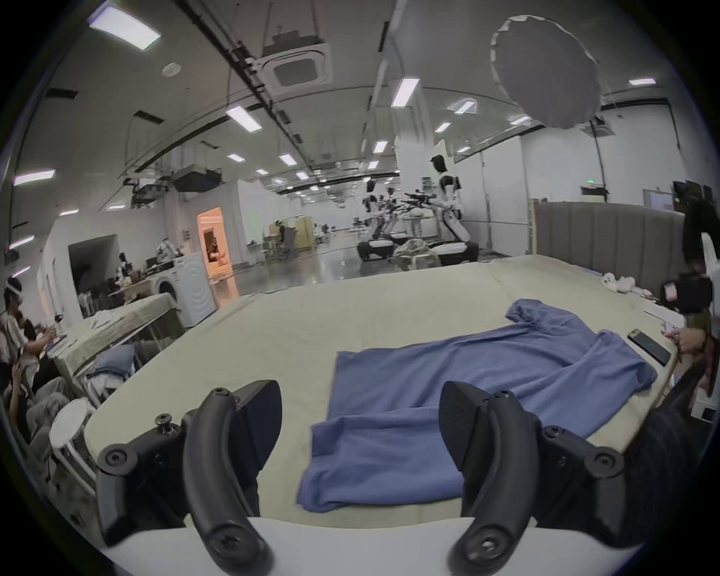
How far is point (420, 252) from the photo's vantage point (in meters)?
1.666

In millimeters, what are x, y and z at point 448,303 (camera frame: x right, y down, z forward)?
(295, 50, 676)

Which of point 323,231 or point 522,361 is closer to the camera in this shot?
point 522,361

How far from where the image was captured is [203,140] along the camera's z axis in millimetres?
5149

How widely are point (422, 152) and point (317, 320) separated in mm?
6544

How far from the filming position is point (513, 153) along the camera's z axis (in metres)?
2.005

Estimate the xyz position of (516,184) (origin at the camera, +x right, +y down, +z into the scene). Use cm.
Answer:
(215.4, -145.2, 219.5)

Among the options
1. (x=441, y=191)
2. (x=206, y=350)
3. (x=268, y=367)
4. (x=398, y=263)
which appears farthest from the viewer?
(x=441, y=191)

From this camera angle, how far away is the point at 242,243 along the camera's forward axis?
21.443 feet

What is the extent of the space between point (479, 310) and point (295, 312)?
2.172 ft

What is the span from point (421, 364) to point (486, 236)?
3785 millimetres

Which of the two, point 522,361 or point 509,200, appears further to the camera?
point 509,200

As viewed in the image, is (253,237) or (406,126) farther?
(253,237)

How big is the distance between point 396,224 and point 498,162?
330.0 centimetres

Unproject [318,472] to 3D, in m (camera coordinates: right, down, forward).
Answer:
(-0.057, 0.249, 0.214)

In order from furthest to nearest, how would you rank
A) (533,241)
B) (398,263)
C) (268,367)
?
1. (398,263)
2. (533,241)
3. (268,367)

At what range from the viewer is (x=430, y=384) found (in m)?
0.348

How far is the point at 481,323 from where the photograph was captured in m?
0.522

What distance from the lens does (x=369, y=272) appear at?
3.461 meters

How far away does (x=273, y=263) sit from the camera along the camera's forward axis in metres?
6.552

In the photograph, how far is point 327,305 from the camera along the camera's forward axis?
85.2cm

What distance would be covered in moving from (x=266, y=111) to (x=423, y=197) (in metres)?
4.006

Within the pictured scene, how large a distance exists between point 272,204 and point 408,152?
5377 millimetres
